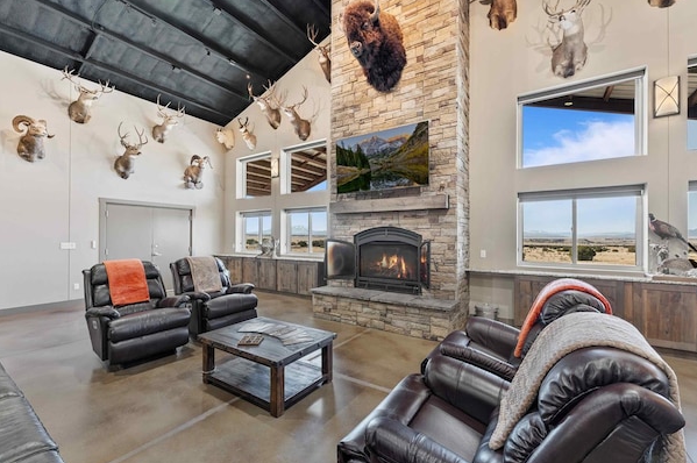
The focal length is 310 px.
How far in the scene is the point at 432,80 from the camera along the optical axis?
4.72 metres

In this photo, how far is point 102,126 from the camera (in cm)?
648

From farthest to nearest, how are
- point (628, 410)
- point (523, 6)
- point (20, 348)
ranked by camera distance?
point (523, 6) > point (20, 348) > point (628, 410)

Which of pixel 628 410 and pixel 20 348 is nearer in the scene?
pixel 628 410

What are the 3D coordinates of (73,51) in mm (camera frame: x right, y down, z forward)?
(-5007, -3281, 5718)

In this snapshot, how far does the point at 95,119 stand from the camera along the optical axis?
6.39 meters

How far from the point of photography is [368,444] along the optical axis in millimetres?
1223

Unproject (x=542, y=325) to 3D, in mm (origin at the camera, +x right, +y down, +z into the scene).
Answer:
(1139, 548, 1798)

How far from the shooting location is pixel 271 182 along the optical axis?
25.6 feet

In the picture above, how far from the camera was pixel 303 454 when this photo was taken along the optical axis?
2.00 meters

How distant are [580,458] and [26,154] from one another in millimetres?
7976

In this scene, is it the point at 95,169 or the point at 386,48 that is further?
the point at 95,169

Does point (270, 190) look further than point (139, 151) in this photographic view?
Yes

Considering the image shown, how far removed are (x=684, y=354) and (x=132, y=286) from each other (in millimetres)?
6550

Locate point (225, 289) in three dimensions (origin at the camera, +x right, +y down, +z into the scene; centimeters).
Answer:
(-187, 87, 471)

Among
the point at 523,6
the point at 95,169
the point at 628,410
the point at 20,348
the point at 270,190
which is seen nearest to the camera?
the point at 628,410

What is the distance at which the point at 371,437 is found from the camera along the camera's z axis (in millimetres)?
1208

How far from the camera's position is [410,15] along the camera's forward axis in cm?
498

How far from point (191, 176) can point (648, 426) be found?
8.70 meters

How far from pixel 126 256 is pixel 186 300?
13.9ft

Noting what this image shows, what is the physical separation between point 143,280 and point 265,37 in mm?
5363

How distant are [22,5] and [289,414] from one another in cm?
715

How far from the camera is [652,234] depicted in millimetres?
3868
